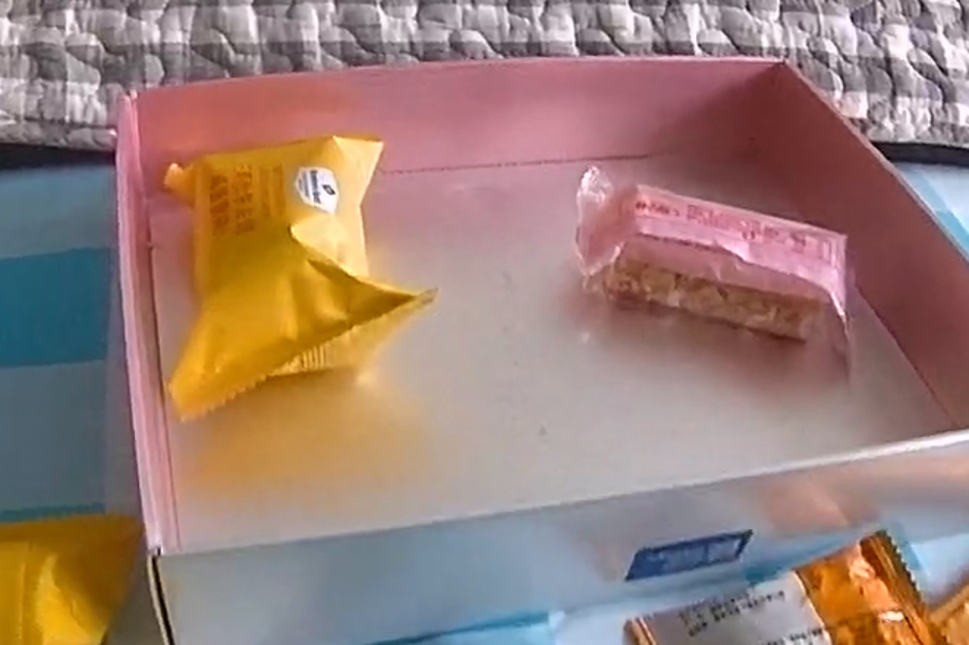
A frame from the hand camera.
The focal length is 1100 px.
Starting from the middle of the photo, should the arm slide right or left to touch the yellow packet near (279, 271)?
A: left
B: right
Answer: A
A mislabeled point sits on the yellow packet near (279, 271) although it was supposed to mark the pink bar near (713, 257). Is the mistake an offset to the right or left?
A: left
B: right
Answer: A
